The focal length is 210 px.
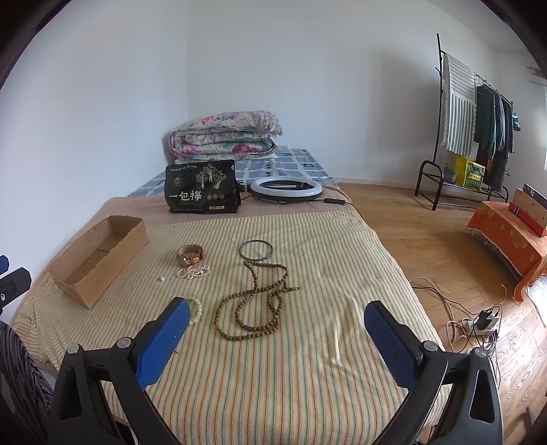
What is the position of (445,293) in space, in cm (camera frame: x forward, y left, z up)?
(69.6, -76.6, -24.8)

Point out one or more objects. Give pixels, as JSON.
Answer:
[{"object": "long brown bead necklace", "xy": [255, 301]}, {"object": "power strip", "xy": [469, 324]}, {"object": "dark bangle", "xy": [255, 250]}, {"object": "orange-covered stand", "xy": [509, 236]}, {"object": "clothes rack", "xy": [475, 120]}]

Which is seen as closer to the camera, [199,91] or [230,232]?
[230,232]

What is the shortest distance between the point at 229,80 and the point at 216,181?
137.7 cm

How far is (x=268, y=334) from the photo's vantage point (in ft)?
0.902

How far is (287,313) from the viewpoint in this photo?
1.006 feet

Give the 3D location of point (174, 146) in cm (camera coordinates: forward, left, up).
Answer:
(116.6, 65.9, 59.9)

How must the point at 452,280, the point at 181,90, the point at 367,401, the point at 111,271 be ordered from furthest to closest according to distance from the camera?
the point at 181,90 > the point at 452,280 > the point at 111,271 > the point at 367,401

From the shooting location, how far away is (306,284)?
35.8cm

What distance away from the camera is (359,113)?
1.490 m

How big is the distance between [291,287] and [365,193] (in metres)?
1.555

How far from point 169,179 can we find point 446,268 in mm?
1299

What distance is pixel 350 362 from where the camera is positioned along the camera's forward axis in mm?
233

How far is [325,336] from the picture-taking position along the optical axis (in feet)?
0.886

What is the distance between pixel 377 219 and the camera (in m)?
1.270

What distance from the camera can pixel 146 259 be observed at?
0.410 metres

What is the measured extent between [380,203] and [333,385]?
1.549m

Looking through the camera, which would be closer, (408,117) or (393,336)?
(393,336)
